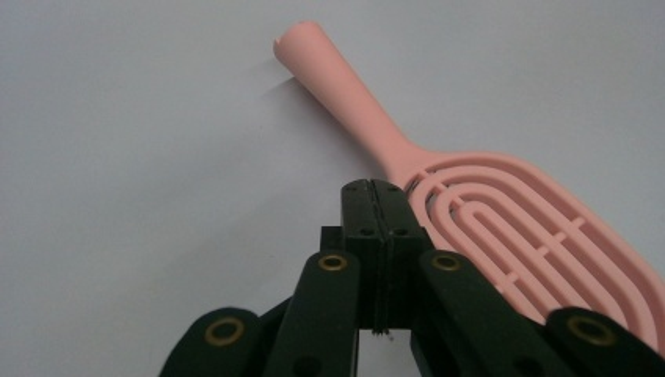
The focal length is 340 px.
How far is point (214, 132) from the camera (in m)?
0.191
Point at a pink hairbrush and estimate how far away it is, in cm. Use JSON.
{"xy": [497, 214], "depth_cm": 13.6}
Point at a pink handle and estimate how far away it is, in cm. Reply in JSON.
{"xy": [306, 51], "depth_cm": 17.9}
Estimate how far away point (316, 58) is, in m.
0.177
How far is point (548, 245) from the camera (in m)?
0.109
